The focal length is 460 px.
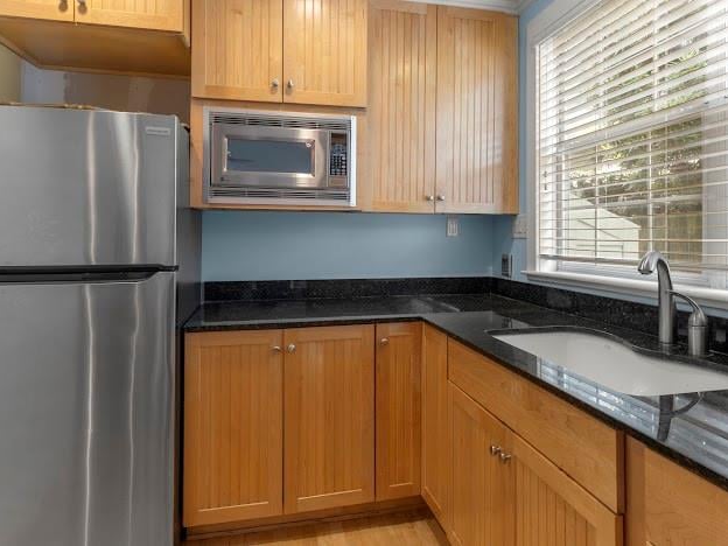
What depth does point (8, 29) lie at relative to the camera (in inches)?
69.4

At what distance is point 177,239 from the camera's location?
1623 mm

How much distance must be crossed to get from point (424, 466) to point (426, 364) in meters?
0.43

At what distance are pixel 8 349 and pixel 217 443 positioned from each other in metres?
0.76

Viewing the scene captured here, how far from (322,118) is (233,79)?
0.40 meters

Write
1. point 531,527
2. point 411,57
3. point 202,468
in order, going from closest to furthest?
point 531,527, point 202,468, point 411,57

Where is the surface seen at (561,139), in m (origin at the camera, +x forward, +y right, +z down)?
(2.02, 0.87, -0.59)

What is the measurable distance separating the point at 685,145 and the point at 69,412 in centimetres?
213

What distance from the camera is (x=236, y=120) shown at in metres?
1.90

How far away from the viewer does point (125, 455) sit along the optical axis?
1527 millimetres

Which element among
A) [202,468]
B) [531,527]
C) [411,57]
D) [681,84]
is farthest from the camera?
[411,57]

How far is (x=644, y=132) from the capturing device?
1581mm

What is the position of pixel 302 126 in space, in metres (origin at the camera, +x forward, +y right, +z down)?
(1.95, -0.26, -0.62)

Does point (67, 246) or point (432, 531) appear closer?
point (67, 246)

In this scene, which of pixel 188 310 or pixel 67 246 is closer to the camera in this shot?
pixel 67 246

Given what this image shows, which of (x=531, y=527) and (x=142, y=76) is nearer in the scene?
(x=531, y=527)

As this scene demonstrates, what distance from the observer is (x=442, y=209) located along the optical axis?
7.34 ft

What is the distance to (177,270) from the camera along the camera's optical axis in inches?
63.8

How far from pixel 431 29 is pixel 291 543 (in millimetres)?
2340

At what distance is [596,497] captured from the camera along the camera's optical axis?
90 cm

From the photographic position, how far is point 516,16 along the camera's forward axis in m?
2.27

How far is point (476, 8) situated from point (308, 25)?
0.86 metres

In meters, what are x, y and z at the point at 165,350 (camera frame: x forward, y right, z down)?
(1.56, -0.68, 0.26)
